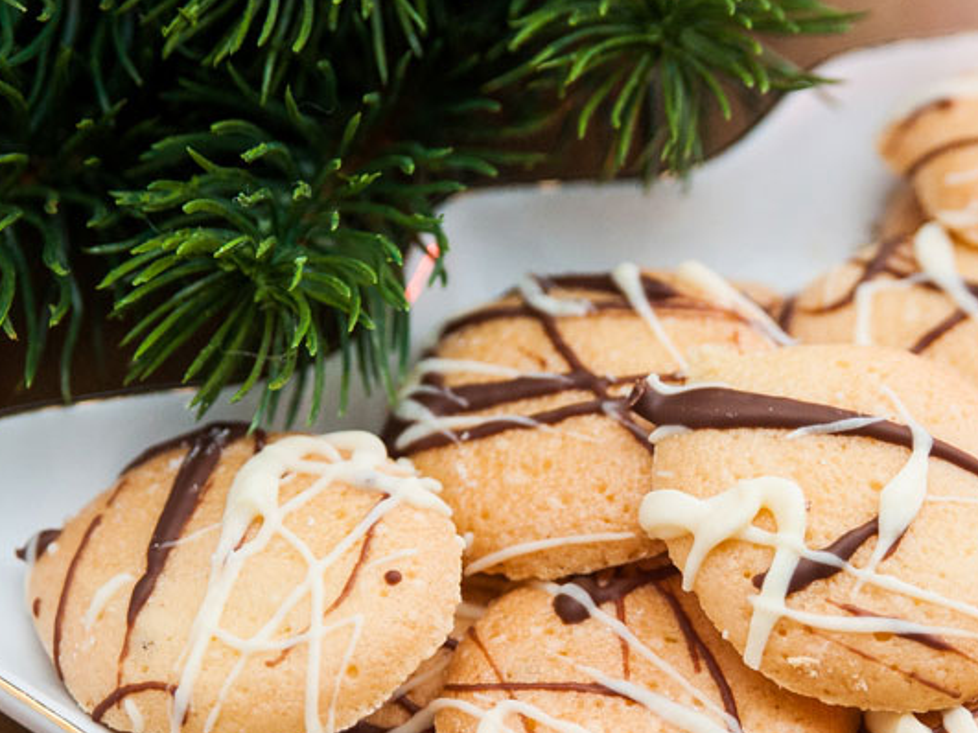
How far from the camera would you say the cookie with white chocolate drizzle @ (249, 590) is (centimeters)? Round it. Write numbers in words.
Answer:
Thirty-two centimetres
